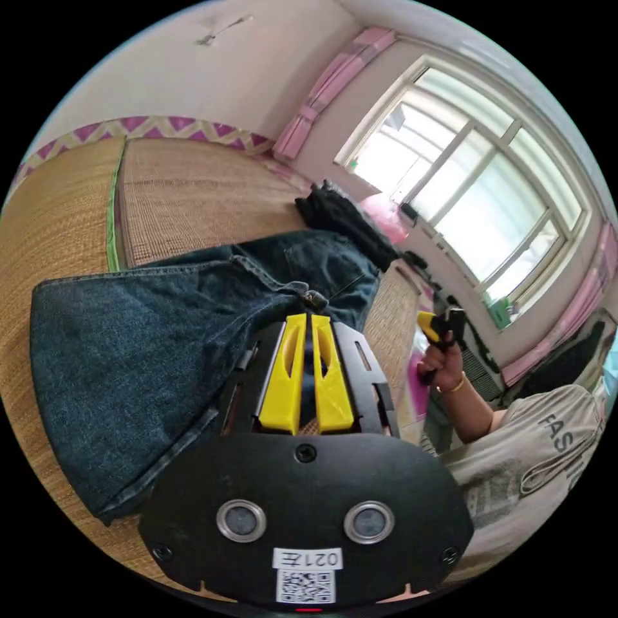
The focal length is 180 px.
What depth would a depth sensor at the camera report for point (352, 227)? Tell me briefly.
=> Close to 76.1 cm.
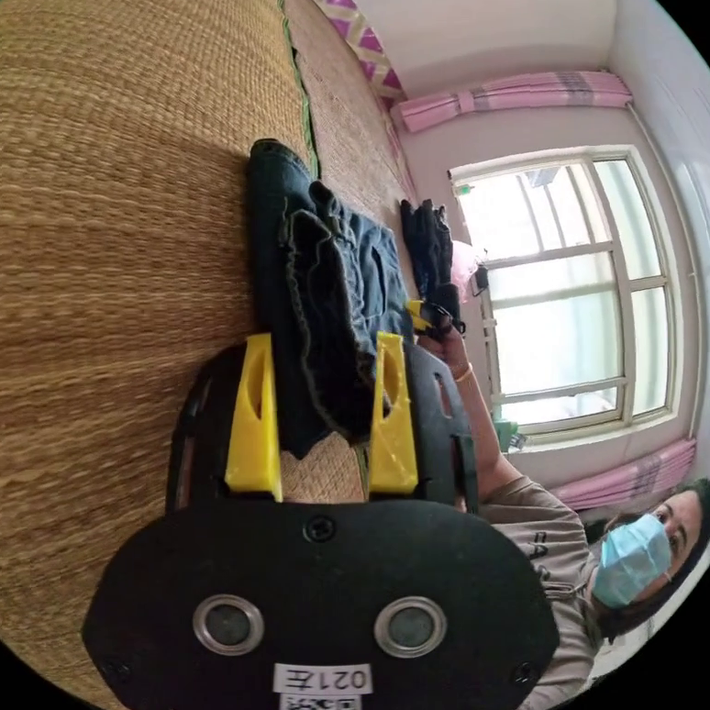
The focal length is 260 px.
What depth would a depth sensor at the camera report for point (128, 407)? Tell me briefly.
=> Close to 11.2 cm.
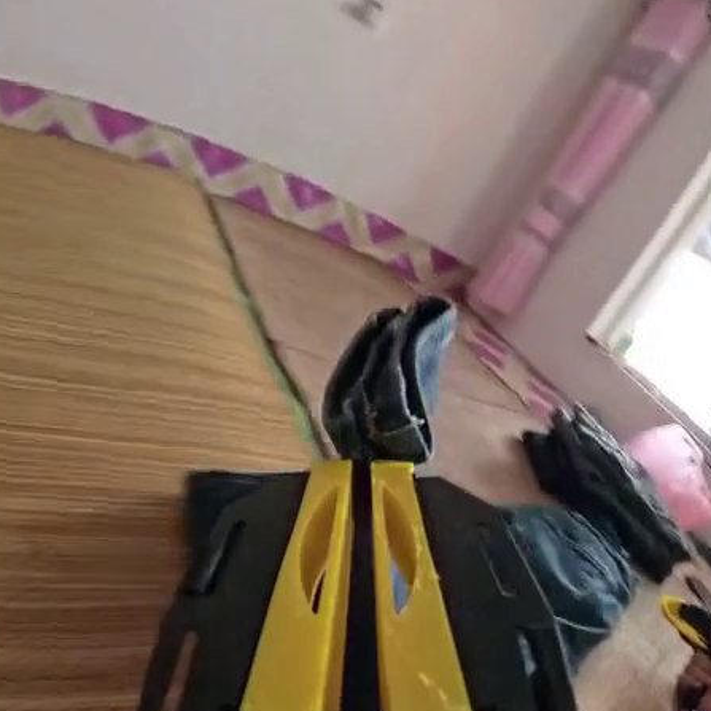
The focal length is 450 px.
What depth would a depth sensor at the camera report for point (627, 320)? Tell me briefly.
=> Close to 257.0 cm.
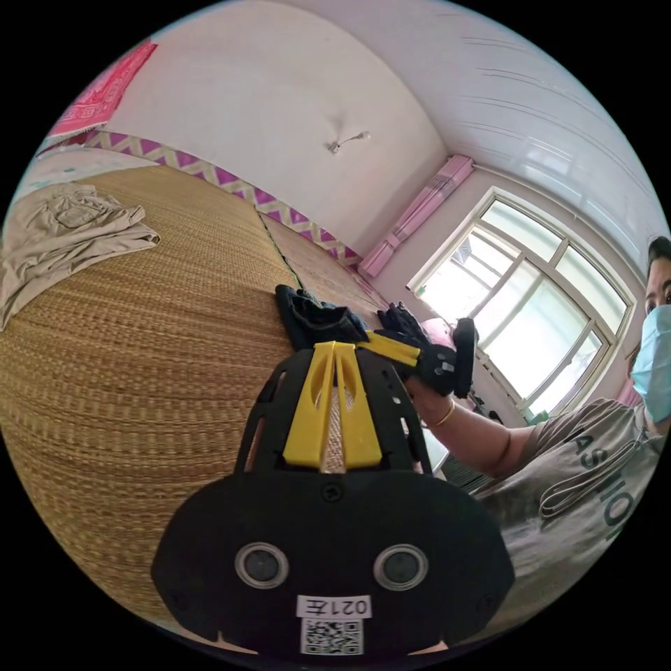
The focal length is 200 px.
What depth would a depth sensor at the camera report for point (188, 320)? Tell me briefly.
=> Close to 30.3 cm.
